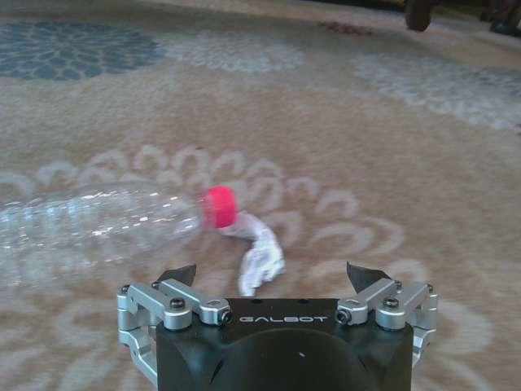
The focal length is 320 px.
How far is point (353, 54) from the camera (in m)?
0.796
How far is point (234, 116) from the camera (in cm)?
44.5
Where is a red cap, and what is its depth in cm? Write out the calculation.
Pixel: (220, 199)
Opposite edges: (219, 186), (219, 227)
Apparent span = 227 - 186 = 41 px
Physical span ≈ 3.1 cm
Depth = focal length * physical span / apparent span = 320 * 3.1 / 41 = 24.2 cm
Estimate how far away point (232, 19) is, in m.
0.962
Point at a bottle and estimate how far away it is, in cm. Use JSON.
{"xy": [57, 235], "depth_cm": 18.7}
